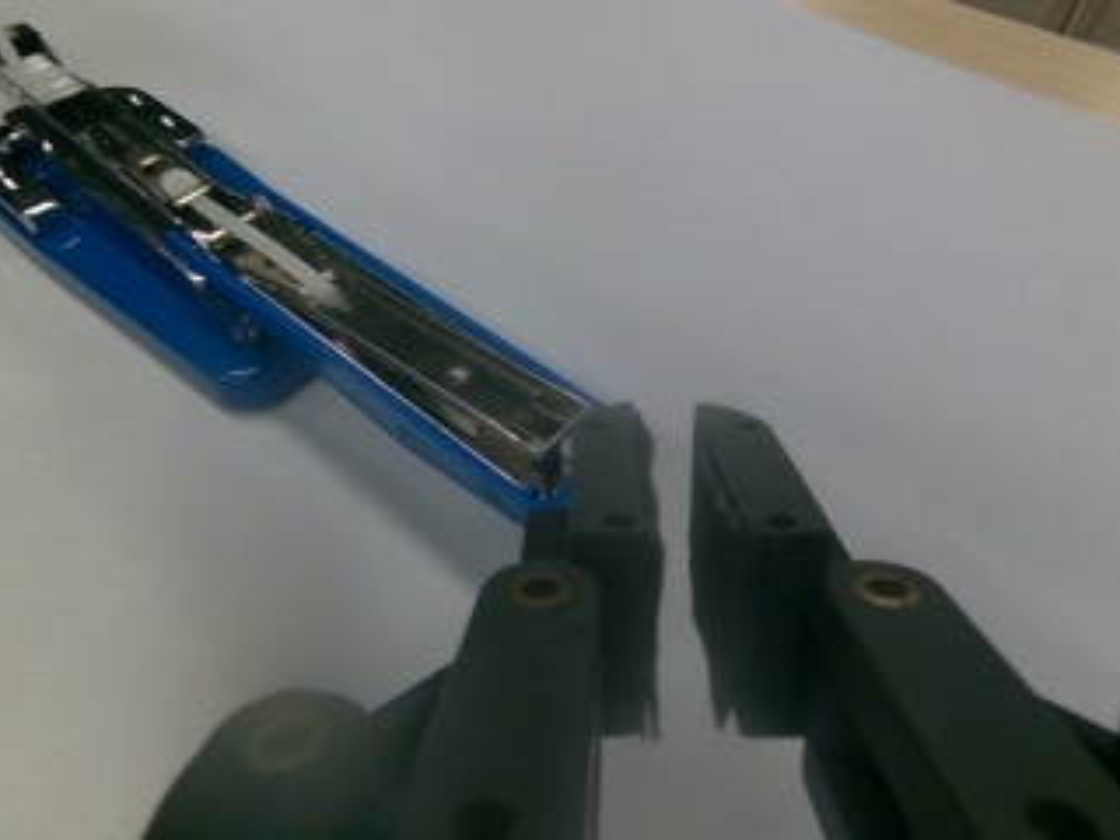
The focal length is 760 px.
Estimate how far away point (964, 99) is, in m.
0.268
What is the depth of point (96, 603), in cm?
14.8
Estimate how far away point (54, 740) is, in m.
0.133
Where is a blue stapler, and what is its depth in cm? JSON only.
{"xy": [257, 299], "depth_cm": 15.8}
